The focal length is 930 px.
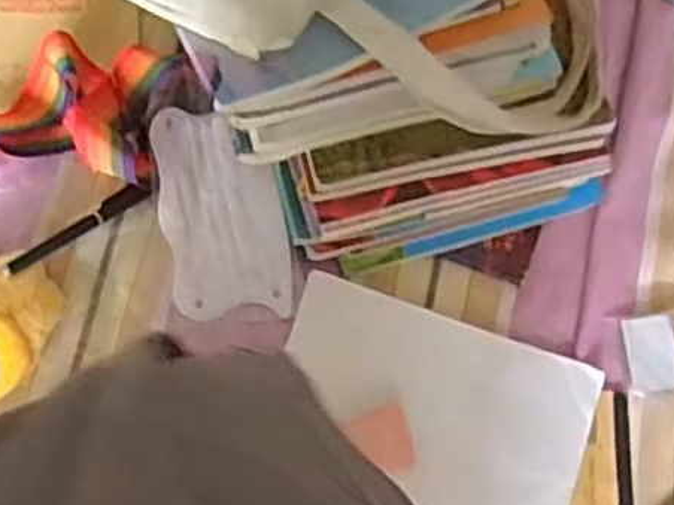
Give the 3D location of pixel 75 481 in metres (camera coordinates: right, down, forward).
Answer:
(-0.091, 0.079, 0.314)

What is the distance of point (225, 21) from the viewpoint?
0.524 m

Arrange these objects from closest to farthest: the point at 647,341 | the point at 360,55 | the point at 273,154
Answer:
the point at 360,55, the point at 273,154, the point at 647,341

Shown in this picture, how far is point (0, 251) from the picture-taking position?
66.5 cm

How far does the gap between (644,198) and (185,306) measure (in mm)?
362

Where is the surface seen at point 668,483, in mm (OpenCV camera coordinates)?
(227, 160, 693)

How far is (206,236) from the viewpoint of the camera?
689mm

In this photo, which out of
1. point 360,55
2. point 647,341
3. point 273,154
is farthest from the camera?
point 647,341

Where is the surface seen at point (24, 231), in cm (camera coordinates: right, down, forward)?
(-23.9, -1.6, 68.0)

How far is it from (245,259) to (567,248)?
0.247 m

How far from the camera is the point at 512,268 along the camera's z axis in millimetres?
733

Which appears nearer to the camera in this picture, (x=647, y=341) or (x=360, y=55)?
(x=360, y=55)

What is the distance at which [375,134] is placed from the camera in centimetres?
64.6

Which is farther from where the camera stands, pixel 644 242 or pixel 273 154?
pixel 644 242

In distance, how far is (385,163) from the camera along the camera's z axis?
643 mm

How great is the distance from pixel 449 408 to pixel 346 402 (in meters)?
0.072

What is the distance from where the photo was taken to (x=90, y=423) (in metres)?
0.325

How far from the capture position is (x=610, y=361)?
2.329 feet

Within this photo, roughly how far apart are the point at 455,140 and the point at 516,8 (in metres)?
0.096

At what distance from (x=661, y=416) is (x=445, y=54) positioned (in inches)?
12.22

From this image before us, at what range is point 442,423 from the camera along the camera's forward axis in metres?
0.673

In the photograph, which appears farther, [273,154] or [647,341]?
[647,341]

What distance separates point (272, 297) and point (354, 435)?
0.114 metres
